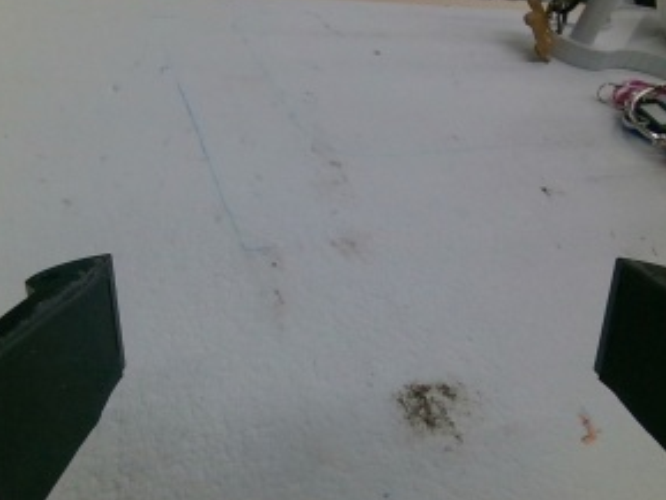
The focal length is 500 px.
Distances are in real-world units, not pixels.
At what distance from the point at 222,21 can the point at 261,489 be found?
0.304 metres

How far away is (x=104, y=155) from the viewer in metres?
0.217

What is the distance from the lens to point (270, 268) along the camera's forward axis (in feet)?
0.634

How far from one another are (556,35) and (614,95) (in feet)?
0.238

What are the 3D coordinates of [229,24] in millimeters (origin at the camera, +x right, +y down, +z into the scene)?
(-71, -153, 335)

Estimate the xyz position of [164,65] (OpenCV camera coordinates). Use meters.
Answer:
(-0.096, -0.106, 0.281)

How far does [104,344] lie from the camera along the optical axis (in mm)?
79

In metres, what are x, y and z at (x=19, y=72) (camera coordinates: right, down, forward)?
(-0.160, -0.091, 0.246)

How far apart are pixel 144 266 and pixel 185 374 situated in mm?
48

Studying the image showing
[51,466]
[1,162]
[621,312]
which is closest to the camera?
[51,466]

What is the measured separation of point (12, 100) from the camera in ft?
0.752

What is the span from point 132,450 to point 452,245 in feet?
0.500

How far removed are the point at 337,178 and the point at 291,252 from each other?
0.057 metres

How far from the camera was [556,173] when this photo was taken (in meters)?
0.288

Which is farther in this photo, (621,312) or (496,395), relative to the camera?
(496,395)

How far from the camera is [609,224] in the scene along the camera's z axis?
0.867ft

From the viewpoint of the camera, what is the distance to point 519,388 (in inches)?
7.07

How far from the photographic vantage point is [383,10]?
41.2 cm

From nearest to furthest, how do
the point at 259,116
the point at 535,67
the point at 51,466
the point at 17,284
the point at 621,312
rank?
the point at 51,466 → the point at 621,312 → the point at 17,284 → the point at 259,116 → the point at 535,67

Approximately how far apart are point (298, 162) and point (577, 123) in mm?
208

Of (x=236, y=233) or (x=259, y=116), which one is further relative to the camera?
(x=259, y=116)

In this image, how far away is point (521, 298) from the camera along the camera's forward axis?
21.1 cm

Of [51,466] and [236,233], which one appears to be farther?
[236,233]
